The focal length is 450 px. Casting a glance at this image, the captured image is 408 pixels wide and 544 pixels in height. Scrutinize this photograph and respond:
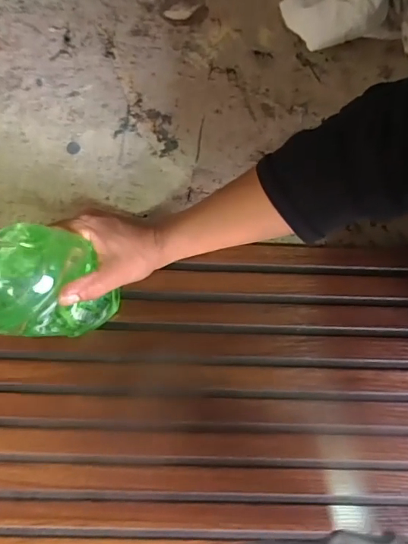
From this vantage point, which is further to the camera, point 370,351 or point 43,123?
point 43,123

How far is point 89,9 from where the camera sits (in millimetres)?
551

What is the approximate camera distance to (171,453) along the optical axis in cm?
43.5

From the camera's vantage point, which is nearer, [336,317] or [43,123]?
[336,317]

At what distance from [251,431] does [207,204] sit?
22.3cm

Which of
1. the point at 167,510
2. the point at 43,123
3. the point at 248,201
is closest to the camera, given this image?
the point at 248,201

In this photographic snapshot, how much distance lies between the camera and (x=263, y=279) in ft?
1.525

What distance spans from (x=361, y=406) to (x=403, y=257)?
0.164 metres

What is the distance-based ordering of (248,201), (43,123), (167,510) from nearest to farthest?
(248,201)
(167,510)
(43,123)

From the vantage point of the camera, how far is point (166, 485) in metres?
0.428

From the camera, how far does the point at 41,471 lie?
1.422 feet

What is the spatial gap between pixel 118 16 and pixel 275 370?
0.460 meters

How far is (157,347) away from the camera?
450 millimetres

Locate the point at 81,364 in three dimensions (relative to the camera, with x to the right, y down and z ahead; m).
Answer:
(-0.120, 0.092, 0.450)

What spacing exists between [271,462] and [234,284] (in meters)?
0.177

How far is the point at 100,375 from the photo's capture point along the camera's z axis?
0.447 meters

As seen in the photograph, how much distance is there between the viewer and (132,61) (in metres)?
0.536

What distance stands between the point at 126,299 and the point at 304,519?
272mm

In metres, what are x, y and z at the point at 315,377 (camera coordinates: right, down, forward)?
(0.113, 0.107, 0.444)

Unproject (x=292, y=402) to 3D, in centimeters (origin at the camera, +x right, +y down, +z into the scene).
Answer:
(8.9, 13.0, 44.1)

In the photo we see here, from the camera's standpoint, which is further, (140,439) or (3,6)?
(3,6)

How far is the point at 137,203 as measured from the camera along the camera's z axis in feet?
1.639

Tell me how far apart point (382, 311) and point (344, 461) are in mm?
154
